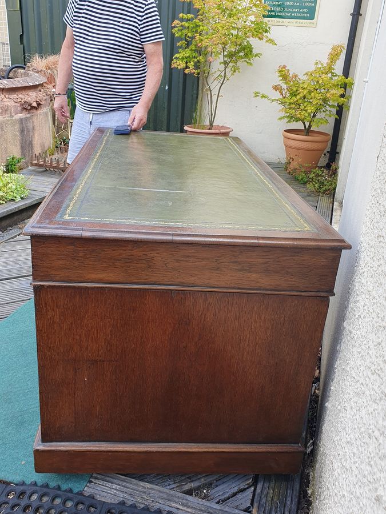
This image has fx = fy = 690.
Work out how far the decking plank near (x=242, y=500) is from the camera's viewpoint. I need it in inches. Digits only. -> 90.6
